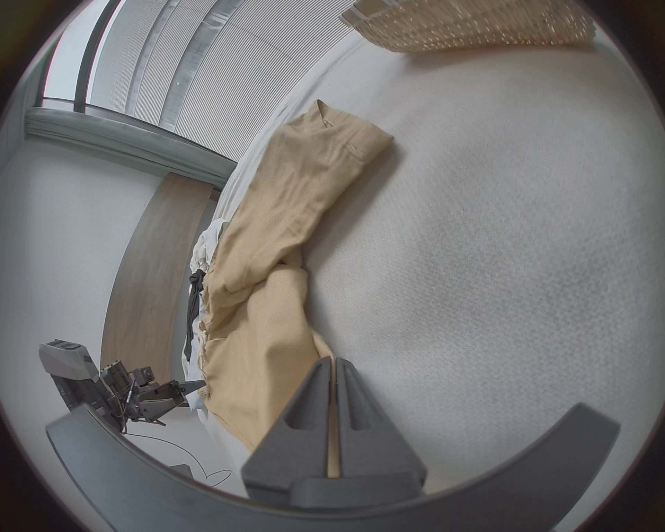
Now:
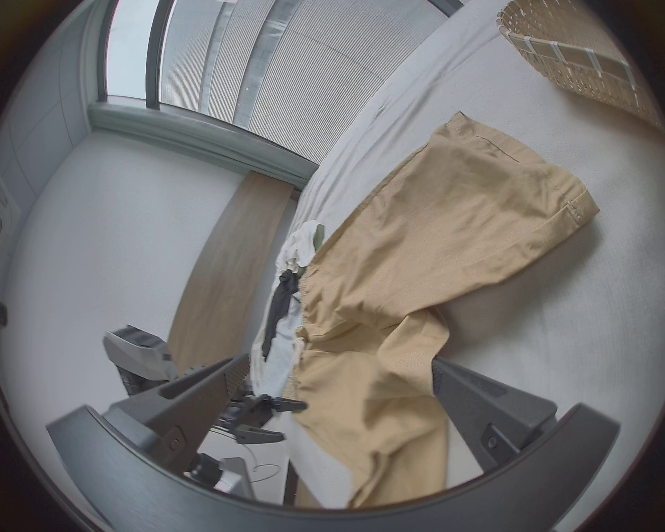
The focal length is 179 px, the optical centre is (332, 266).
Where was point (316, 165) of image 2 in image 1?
[235, 164]
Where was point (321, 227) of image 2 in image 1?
[225, 223]
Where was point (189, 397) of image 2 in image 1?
on the gripper
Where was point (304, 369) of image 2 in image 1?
[209, 360]
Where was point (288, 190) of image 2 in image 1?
[208, 190]
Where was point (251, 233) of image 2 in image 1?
[170, 239]
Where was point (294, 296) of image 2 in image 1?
[201, 294]
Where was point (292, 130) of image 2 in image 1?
[211, 129]
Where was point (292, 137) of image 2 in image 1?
[211, 136]
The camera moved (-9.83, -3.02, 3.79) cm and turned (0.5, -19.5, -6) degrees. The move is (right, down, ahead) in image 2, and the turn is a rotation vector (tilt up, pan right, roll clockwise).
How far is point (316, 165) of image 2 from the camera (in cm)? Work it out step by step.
In image 1: (235, 164)
Lens distortion: too large to triangulate
Estimated depth ~ 124.1 cm
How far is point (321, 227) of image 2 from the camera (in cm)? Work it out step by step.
In image 1: (225, 223)
Lens distortion: too large to triangulate
Estimated depth ~ 55.8 cm
